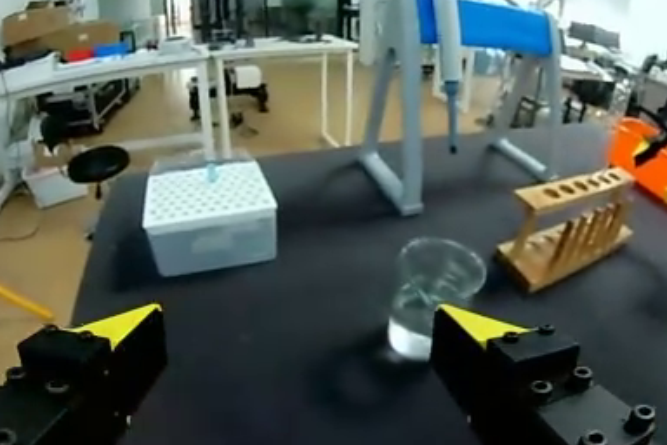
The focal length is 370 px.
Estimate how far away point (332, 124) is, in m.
2.910
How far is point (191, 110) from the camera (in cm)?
331.5
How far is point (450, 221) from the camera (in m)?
0.433
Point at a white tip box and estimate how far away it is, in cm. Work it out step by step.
Location: (211, 212)
Edges: (145, 227), (275, 207)
Size in pixels = √((275 - 145)² + (227 - 207)²) = 132 px
True size ≈ 12.5 cm
Depth = focal length · true size / size in pixels = 370 · 12.5 / 132 = 35.0 cm
